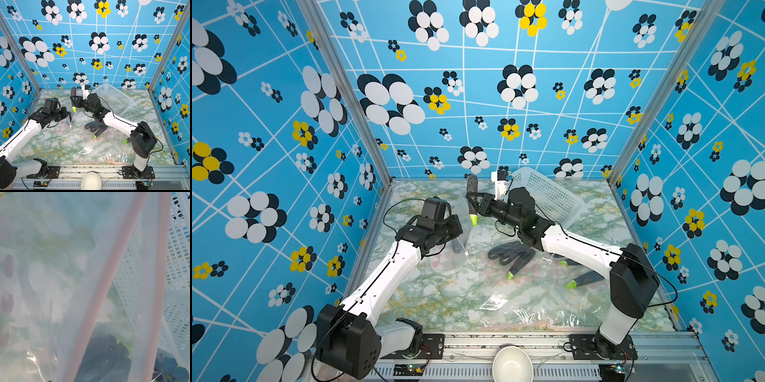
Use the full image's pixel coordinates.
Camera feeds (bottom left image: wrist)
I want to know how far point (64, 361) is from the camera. 0.079m
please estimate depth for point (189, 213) 0.480m
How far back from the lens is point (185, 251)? 0.524m
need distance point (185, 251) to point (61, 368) 0.519m
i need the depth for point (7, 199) 0.265m
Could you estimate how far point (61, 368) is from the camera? 0.081m
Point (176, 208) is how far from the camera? 0.482m
